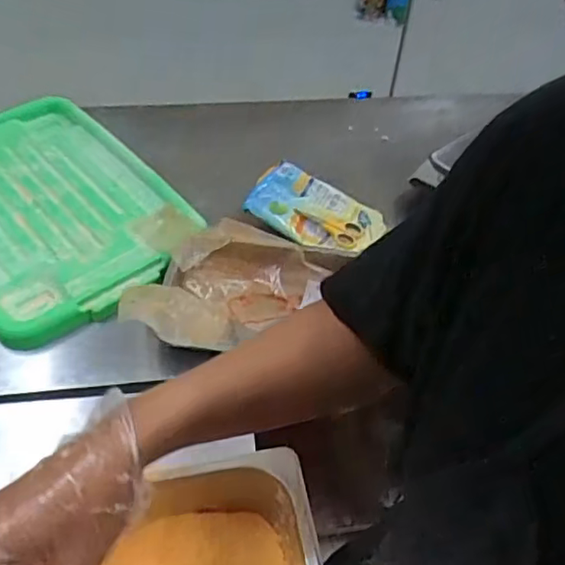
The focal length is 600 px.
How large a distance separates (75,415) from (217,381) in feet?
1.37

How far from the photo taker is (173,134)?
1.24 meters

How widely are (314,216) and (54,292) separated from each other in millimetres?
423

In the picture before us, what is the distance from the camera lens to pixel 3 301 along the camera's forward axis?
0.84m

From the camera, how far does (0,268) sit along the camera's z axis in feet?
2.86

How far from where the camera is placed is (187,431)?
16.04 inches

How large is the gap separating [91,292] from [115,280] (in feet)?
0.13

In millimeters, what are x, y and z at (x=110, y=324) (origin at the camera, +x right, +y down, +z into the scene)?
(-243, 59, 851)

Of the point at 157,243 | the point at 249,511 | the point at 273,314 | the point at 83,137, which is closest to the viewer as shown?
the point at 249,511

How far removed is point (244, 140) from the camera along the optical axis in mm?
1290

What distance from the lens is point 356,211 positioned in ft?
3.35

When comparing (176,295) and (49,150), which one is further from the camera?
(49,150)

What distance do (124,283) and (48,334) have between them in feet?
0.41

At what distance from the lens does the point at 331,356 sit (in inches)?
17.38

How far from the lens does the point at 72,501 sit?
353 millimetres

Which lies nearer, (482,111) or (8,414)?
(8,414)

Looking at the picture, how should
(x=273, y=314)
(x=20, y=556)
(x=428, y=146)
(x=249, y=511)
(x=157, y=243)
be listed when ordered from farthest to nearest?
(x=428, y=146), (x=157, y=243), (x=273, y=314), (x=249, y=511), (x=20, y=556)

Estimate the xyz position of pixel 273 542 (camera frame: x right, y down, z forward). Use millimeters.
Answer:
(-9, 268, 619)

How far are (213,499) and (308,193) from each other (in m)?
0.57

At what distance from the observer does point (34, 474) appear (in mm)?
371

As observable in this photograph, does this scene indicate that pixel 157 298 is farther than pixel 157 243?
No

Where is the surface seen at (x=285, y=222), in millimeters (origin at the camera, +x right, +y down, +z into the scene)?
(6, -97, 980)

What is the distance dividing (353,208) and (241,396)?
0.66 meters
